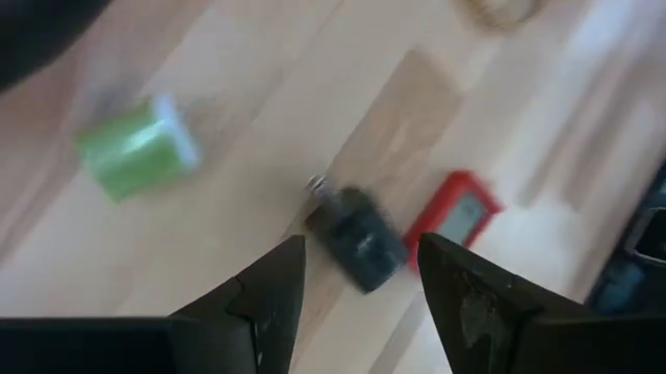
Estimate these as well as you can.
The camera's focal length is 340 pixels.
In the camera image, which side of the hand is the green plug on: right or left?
left
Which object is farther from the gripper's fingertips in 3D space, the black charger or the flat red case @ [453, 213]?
the flat red case
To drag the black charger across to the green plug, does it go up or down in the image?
up
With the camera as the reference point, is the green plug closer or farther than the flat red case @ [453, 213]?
closer
